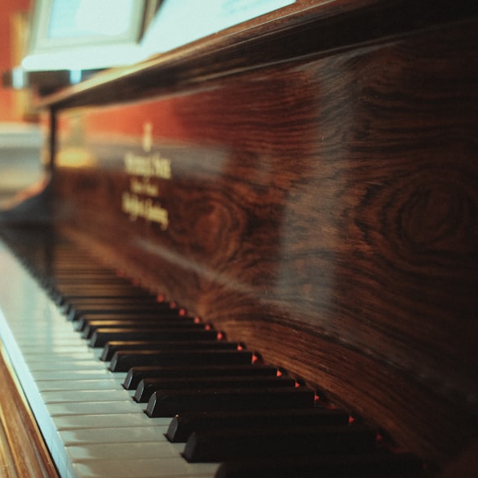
the black piano key seen at <311, 468> depth from viewpoint ... 52.4 cm
real distance the black piano key seen at <311, 468> to the point at <312, 377> ... 8.4 cm
the point at <421, 409> to the point at <405, 337> dist ... 3.4 cm
the point at <312, 377> camera range ... 60.0 cm
the point at <421, 409> distance from viewpoint ... 53.5 cm
depth to the point at <419, 103> ... 54.4 cm
camera depth of the point at <405, 337> ... 54.6 cm
